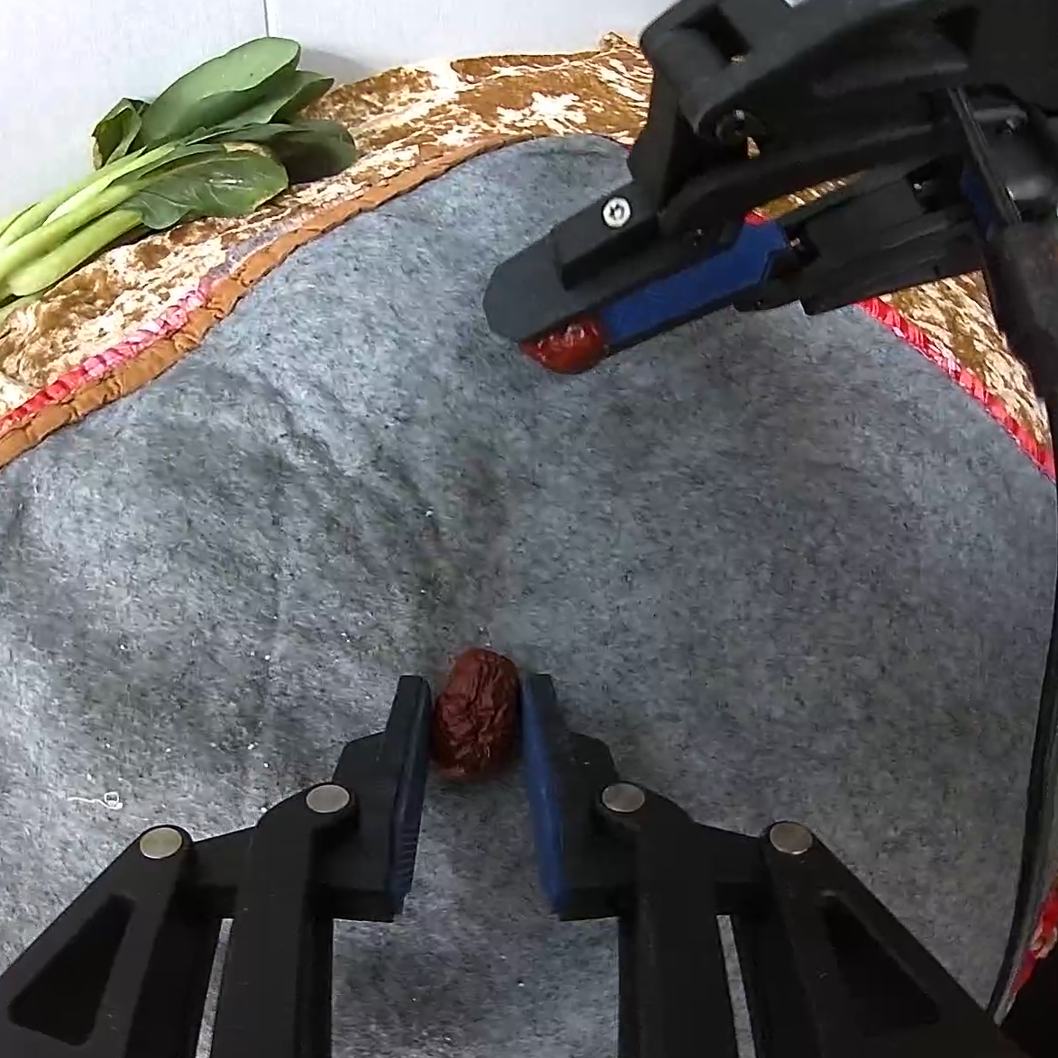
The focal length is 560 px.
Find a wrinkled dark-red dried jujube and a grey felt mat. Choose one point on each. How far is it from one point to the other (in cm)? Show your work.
Wrinkled dark-red dried jujube: at (476, 715), depth ~ 11.0 cm
Grey felt mat: at (231, 588), depth ~ 12.3 cm
Difference across the image ~ 6.3 cm
Depth difference = 12.3 - 11.0 = 1.3 cm
Straight-line distance = sqrt(difference across the image**2 + depth difference**2) = sqrt(6.3**2 + 1.3**2) = 6.4 cm
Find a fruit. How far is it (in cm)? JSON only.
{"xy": [570, 347], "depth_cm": 11.0}
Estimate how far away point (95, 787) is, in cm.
9.8
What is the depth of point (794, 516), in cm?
13.7
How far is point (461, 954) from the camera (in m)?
0.092
